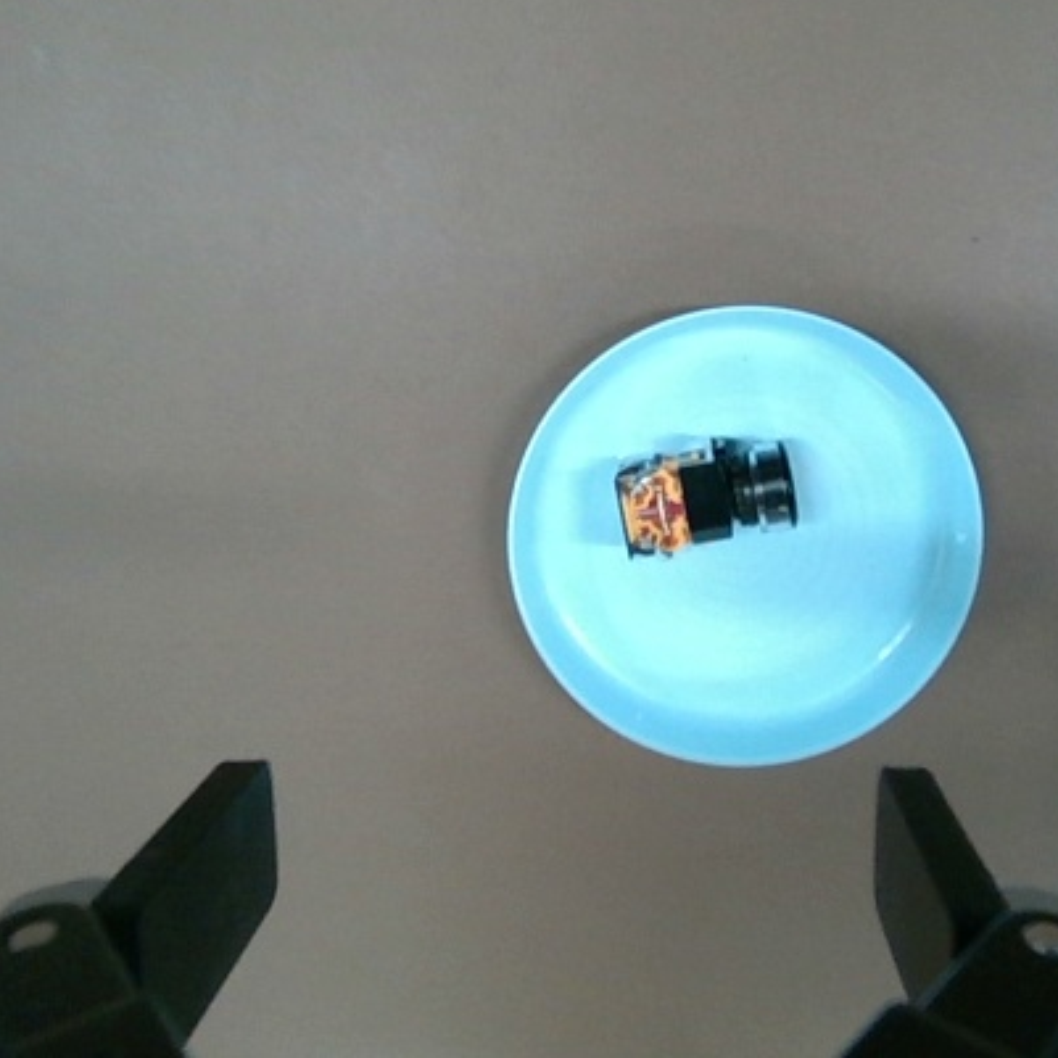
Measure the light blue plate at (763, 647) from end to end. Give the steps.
True size ≈ 18.6 cm
Edges: (510, 535), (980, 535)
Size in pixels = 980 − 510 = 470 px
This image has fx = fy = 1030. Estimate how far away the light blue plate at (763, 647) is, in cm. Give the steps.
Depth = focal length × true size ÷ size in pixels = 1030 × 18.6 ÷ 470 = 40.8 cm
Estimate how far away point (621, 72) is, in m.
0.391
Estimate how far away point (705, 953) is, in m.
0.454
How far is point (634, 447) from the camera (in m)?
0.410
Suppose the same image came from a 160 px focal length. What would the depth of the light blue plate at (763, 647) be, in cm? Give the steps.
Depth = focal length × true size ÷ size in pixels = 160 × 18.6 ÷ 470 = 6.3 cm
